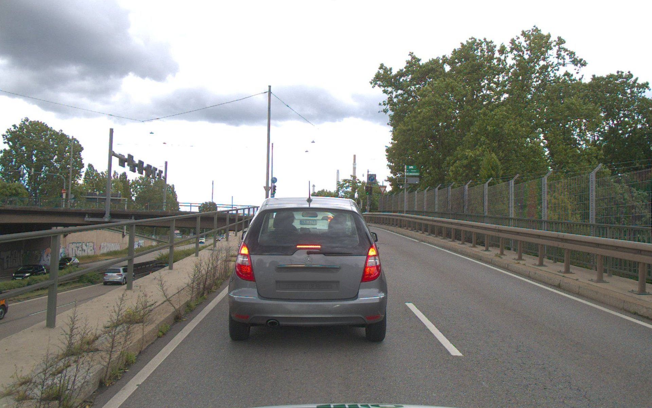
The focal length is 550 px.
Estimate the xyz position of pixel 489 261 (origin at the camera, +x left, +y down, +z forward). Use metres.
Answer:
(-4.29, 1.57, 14.84)

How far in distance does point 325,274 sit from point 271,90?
47.0 m

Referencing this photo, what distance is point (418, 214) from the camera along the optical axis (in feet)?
100

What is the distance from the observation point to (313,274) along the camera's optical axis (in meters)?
5.70

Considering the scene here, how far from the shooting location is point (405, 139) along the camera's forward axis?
36251 mm

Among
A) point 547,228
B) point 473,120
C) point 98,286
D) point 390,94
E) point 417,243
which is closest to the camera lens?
point 547,228

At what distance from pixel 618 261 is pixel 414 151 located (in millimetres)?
33247

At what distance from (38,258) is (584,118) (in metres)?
66.6

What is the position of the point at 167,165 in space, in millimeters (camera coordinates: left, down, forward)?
(23706, -4850, 79559)

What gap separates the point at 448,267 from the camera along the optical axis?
43.9 ft

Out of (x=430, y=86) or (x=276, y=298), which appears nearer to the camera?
(x=276, y=298)

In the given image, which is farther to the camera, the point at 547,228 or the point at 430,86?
the point at 430,86

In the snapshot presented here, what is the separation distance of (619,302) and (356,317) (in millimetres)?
5226

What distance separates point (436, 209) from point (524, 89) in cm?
1704

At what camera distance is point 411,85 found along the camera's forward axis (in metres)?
39.8

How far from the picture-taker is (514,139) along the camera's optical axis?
112 ft

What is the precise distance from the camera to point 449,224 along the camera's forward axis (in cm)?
2126

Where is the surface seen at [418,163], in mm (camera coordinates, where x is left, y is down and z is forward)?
(-6317, -2531, 39578)

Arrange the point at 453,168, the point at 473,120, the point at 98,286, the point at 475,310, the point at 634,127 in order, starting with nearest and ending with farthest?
the point at 475,310
the point at 453,168
the point at 473,120
the point at 98,286
the point at 634,127

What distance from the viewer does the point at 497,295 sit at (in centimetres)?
943

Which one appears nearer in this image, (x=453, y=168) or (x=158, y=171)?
(x=453, y=168)

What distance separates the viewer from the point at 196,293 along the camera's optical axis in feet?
25.8

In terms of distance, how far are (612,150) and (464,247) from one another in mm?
46848
